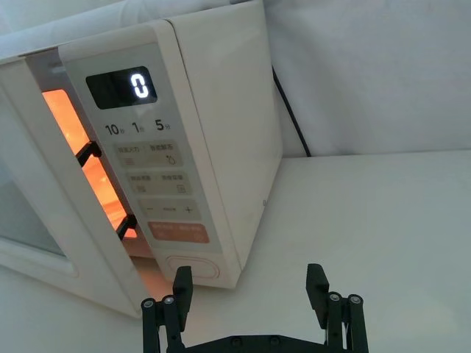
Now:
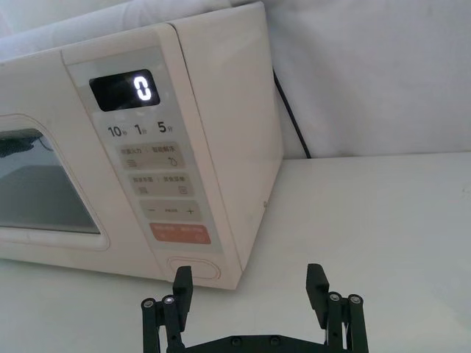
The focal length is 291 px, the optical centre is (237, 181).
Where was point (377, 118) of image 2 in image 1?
[377, 116]
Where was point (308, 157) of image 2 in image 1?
[308, 155]
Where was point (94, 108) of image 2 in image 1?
[91, 106]
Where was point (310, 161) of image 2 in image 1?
[310, 159]
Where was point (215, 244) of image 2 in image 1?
[214, 243]
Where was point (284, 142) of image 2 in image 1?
[283, 140]
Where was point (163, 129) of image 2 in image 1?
[161, 127]
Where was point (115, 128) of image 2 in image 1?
[113, 126]
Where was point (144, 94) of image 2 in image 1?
[141, 92]
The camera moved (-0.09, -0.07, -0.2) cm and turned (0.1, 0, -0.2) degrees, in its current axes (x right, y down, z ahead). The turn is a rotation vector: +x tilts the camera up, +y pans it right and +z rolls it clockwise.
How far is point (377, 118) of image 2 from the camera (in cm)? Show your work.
Same point in image 1: (377, 116)
Lens distortion: small
Without the rotation = (377, 116) rotated by (-0.1, 0, 0.2) degrees = (377, 117)
Disparity in y = 117 - 118 = -1 px, too small to triangulate
Depth by eye ≈ 45.2 cm
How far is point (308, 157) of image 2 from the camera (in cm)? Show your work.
Same point in image 1: (308, 155)
Lens distortion: small
Without the rotation = (308, 155) rotated by (-0.1, 0, 0.2) degrees = (308, 156)
Disparity in y = 156 - 157 = -1 px, too small to triangulate
Depth by eye ≈ 52.6 cm
